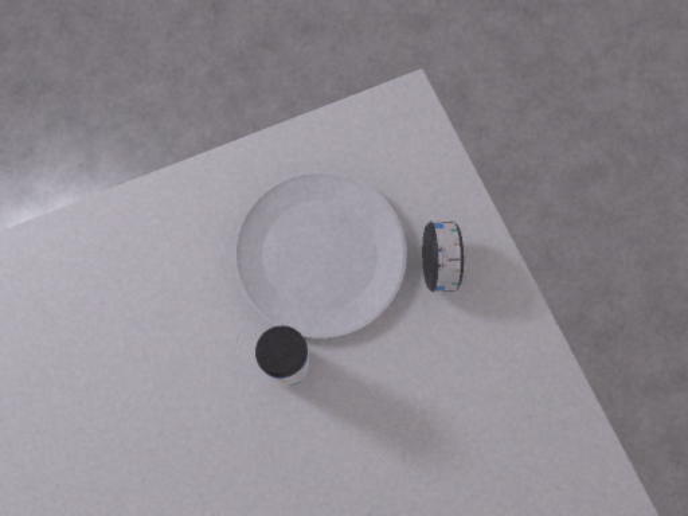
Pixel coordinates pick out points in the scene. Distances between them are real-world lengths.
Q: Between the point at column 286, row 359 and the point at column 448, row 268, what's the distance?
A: 8.5 inches
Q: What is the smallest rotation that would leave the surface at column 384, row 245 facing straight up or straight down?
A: 22°
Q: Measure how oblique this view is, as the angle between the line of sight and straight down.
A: 15°
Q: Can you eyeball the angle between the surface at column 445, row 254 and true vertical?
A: 78°
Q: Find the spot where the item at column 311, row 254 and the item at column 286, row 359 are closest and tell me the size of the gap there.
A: 0.3 inches
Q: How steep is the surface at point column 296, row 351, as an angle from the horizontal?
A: 2°
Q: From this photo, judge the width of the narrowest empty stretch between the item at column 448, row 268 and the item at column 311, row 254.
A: 0.8 inches
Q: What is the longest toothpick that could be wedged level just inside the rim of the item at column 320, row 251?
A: 8.1 inches
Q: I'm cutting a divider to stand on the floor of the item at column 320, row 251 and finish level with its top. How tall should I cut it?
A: 0.6 inches
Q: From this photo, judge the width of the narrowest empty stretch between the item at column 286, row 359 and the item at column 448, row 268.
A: 6.4 inches
